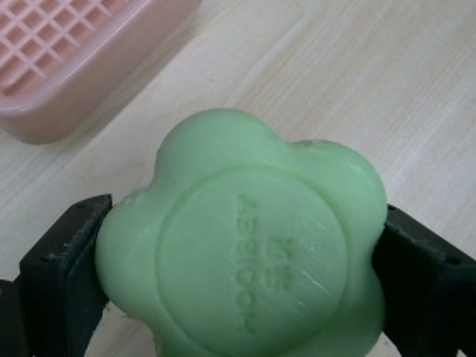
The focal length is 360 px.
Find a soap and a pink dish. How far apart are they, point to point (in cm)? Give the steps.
Soap: at (235, 245), depth ≈ 7.0 cm
Pink dish: at (37, 55), depth ≈ 15.0 cm
Gap in the image plane ≈ 10.2 cm
Depth gap = 15.0 − 7.0 = 8.0 cm
Distance = √(gap in the image plane² + depth gap²) = √(10.2² + 8.0²) = 13.0 cm
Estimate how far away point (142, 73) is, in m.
0.170
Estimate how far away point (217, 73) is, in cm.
17.4
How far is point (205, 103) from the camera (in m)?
0.172
